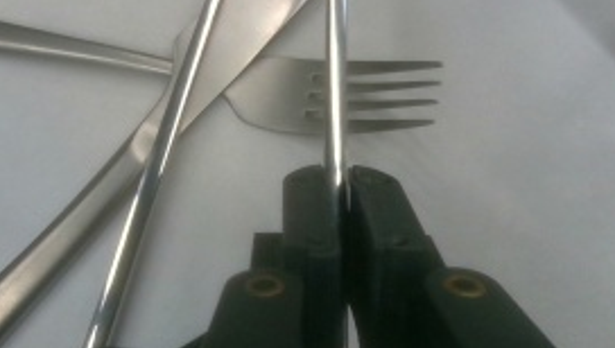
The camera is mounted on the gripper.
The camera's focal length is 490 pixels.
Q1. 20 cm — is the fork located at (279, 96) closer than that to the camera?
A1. yes

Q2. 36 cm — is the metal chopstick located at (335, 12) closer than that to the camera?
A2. yes

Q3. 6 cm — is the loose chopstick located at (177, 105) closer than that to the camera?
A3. no

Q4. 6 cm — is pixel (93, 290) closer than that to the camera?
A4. no

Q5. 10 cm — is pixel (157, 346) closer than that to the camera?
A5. no

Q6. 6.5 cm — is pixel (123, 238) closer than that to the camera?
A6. no

